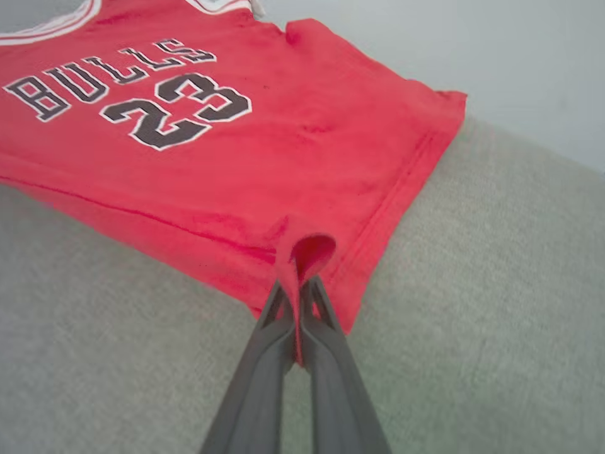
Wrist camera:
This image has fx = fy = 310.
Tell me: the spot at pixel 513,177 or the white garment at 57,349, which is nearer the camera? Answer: No white garment visible
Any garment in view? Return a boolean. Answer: True
